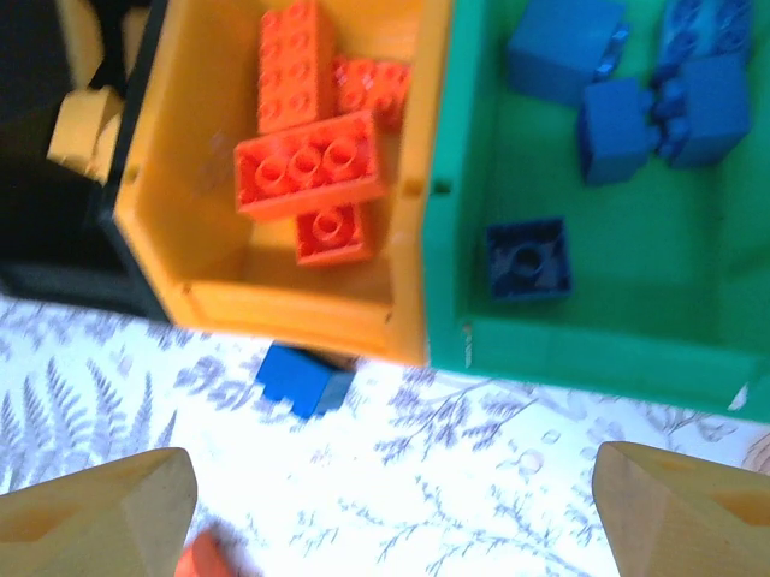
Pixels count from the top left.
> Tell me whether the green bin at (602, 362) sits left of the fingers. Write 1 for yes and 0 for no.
0
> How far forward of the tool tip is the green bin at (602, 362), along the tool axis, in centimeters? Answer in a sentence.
Along the gripper's pointing direction, the green bin at (602, 362) lies ahead of the fingertips by 6.4 cm.
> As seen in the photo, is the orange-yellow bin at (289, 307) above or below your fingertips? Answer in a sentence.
The orange-yellow bin at (289, 307) appears above the fingertips in the photo.
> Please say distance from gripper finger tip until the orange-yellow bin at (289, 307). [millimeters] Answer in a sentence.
The distance separating the orange-yellow bin at (289, 307) from the fingertips is 111 mm.
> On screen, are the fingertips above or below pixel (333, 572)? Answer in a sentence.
The fingertips appear above pixel (333, 572) in the photo.
